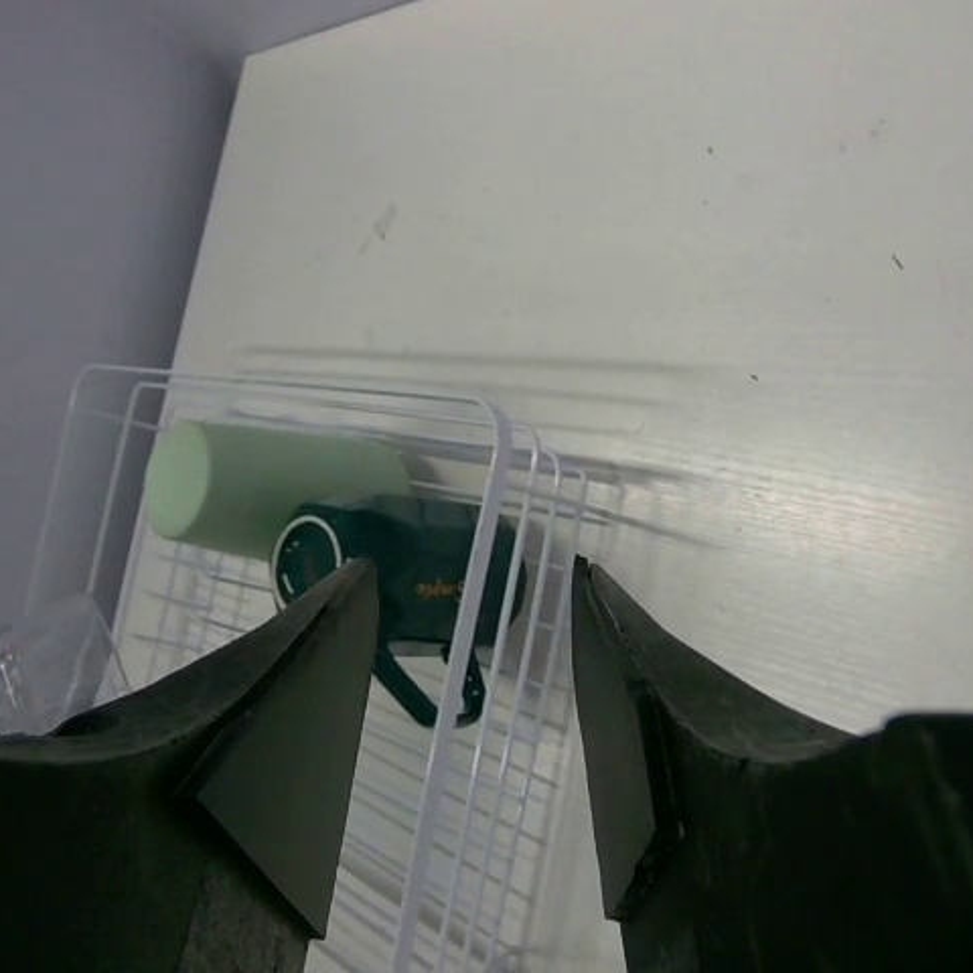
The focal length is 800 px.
If you had to point to where the pale green tumbler @ (223, 485) is, would you point left or right of centre?
left

If the gripper pushed the pale green tumbler @ (223, 485) sideways away from itself, which way would the pale green tumbler @ (223, 485) slide, right or left, from the camera's view?
left

